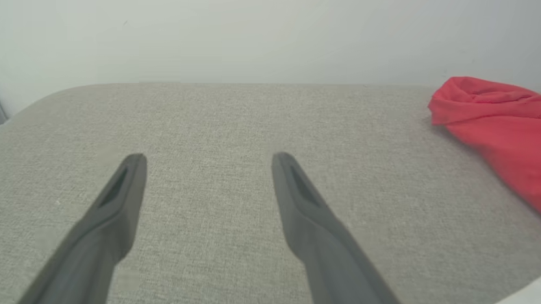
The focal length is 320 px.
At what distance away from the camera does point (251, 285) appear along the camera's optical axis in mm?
186

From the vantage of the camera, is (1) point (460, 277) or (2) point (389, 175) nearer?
(1) point (460, 277)

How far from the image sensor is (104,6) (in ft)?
1.807

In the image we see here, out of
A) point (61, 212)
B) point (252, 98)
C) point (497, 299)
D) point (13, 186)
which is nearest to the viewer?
point (497, 299)

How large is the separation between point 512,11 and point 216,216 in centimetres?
58.3

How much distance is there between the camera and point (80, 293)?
5.9 cm

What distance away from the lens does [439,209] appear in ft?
0.775

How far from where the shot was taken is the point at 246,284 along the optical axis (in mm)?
186

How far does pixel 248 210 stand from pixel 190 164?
0.074 metres

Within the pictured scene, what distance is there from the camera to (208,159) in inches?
10.84

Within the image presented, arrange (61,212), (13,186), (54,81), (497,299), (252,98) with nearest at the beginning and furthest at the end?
(497,299)
(61,212)
(13,186)
(252,98)
(54,81)

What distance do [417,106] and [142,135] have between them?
0.293 metres

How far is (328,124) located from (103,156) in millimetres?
221

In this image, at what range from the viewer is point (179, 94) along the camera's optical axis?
1.333 ft

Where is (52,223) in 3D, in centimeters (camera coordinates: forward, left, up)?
(21.5, 16.2, -5.5)

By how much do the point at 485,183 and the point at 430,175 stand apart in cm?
3.7

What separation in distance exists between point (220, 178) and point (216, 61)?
1.344 feet

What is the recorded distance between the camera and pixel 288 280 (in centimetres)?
19.0

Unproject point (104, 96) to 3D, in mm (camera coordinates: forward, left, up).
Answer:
(407, 229, 77)

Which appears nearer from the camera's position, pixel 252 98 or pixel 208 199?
pixel 208 199

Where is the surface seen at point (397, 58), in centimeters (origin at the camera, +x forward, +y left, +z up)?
(58.7, -22.0, 16.6)

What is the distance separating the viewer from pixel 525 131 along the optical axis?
0.260m

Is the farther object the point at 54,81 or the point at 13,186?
the point at 54,81
